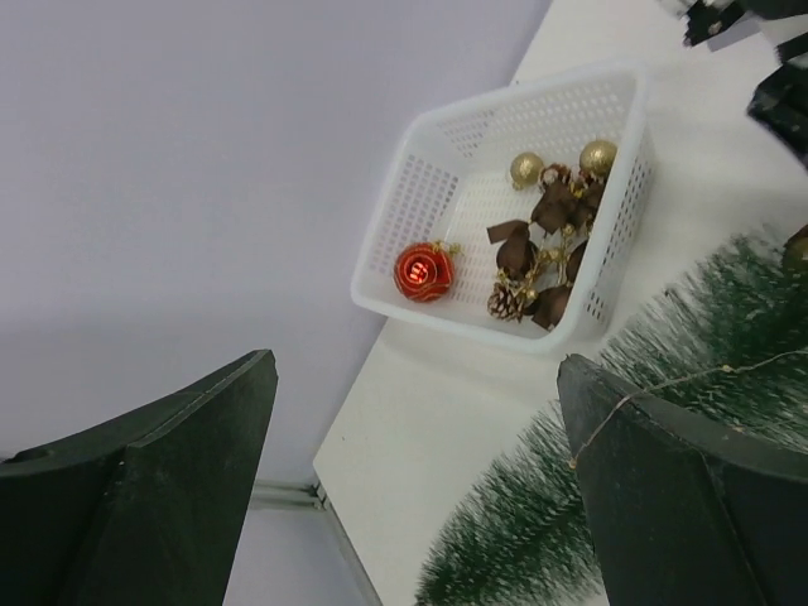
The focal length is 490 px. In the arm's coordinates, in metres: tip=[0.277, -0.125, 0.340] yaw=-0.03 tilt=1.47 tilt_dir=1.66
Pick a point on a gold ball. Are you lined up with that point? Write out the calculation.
Gold ball: at (599, 154)
Spot straight below the gripper: (786, 496)
Error right in the image ≈ -0.036 m
Error up in the image ≈ 0.315 m
Image right, in the arm's axes = (cos(yaw), sin(yaw)) = (cos(-0.03), sin(-0.03)) = (1.000, -0.030)
Image up, in the arm's axes = (-sin(yaw), cos(yaw)) = (0.030, 1.000)
Move = error right × image right + error up × image up = -0.036 × (1.000, -0.030) + 0.315 × (0.030, 1.000) = (-0.027, 0.316) m
Goal = tip + move = (0.277, -0.125) + (-0.027, 0.316) = (0.250, 0.191) m
Length of the move = √((-0.027)² + 0.316²) = 0.317 m
Lined up (within 0.02 m)? 0.317 ≥ 0.02, so no
